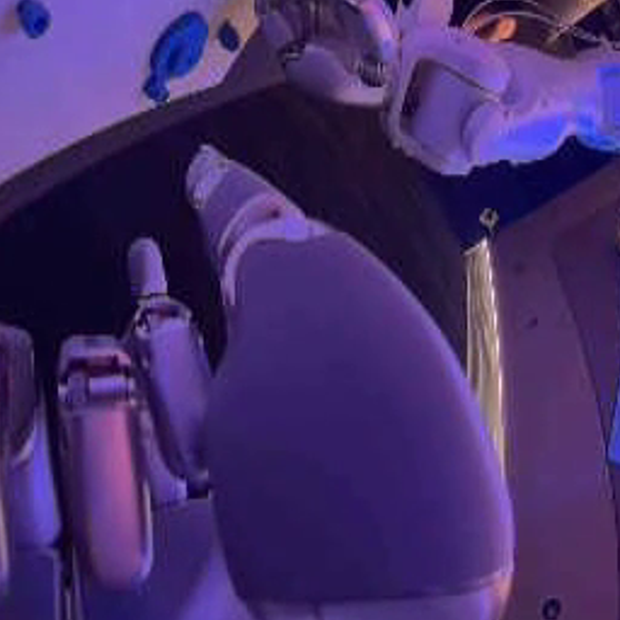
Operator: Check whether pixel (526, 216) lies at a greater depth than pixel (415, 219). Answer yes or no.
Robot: yes
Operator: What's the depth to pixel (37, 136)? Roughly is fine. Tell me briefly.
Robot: Looking through the camera, pixel (37, 136) is about 16 centimetres away.
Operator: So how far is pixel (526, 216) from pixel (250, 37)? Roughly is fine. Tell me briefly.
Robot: The real-world distance between pixel (526, 216) and pixel (250, 37) is approximately 261 centimetres.
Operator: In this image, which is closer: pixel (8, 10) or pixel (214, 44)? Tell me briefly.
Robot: Between pixel (8, 10) and pixel (214, 44), the one that comes first in depth is pixel (8, 10).
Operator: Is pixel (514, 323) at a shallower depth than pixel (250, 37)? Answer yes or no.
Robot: no
